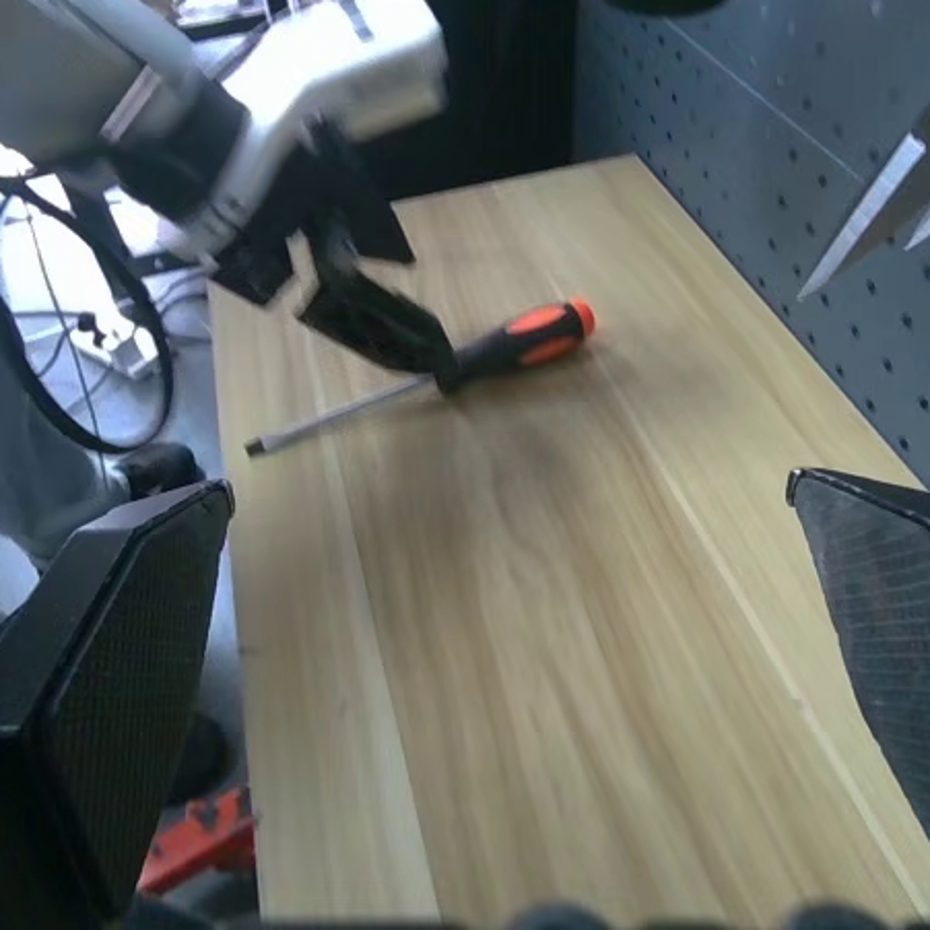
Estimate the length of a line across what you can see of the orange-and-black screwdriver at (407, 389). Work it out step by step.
True size ~ 18.0 cm
Edges: (248, 453), (592, 315)
Size in pixels = sqrt((592 - 248)**2 + (453 - 315)**2) = 371 px
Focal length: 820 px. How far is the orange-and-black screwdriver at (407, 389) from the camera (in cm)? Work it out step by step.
Depth = focal length * true size / size in pixels = 820 * 18.0 / 371 = 39.8 cm
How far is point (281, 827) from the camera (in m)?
0.268
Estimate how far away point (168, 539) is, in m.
0.084
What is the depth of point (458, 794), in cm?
26.9
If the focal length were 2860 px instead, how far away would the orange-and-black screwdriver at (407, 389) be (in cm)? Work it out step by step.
Depth = focal length * true size / size in pixels = 2860 * 18.0 / 371 = 138.8 cm
